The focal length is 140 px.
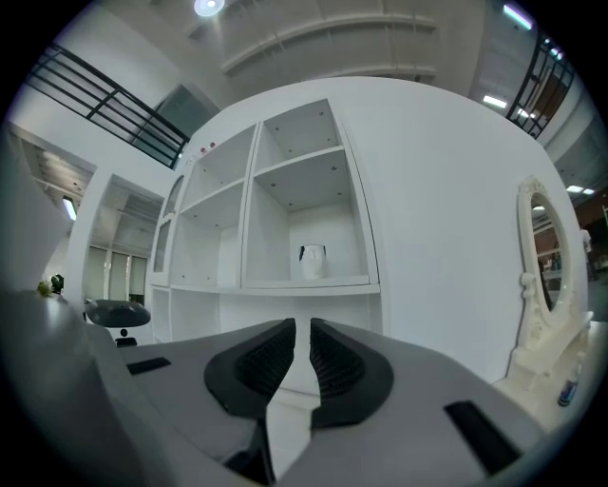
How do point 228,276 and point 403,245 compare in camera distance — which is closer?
point 403,245

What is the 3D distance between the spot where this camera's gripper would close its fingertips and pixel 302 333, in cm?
45.6

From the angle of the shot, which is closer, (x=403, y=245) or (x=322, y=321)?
(x=322, y=321)

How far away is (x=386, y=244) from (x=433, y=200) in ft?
0.847

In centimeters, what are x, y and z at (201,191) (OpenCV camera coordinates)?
(-52.4, -27.1, 62.2)

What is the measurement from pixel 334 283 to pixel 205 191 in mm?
782

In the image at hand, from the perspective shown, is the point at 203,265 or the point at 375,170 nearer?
the point at 375,170

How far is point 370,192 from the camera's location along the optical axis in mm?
251

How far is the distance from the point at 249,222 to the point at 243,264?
107 mm

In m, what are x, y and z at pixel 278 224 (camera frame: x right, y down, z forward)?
(-0.088, -0.071, 0.490)

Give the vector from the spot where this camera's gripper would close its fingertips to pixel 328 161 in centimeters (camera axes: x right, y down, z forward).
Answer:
(6.8, -26.4, 22.5)

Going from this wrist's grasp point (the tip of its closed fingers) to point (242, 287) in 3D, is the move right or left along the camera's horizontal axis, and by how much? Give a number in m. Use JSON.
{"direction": "left", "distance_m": 0.132}

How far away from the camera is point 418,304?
0.358m

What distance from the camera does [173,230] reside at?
1.576ft

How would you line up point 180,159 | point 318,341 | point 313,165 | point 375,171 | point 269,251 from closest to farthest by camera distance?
point 318,341
point 313,165
point 269,251
point 375,171
point 180,159

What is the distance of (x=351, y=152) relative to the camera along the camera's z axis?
283 millimetres

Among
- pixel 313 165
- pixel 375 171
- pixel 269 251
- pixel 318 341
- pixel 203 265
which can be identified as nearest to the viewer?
pixel 318 341

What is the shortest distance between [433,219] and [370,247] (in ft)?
1.261

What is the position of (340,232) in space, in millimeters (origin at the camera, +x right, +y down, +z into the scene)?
(129, -43, 501)

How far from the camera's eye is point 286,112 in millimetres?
429

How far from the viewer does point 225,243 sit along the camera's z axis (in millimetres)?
697

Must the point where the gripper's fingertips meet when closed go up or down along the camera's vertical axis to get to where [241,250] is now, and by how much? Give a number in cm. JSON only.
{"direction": "up", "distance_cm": 3.9}

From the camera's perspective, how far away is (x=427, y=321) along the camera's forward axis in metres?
0.334

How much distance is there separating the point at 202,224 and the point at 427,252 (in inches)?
36.71

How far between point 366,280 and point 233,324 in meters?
0.646

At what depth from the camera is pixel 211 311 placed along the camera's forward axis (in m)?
0.587

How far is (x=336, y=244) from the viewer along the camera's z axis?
495 mm
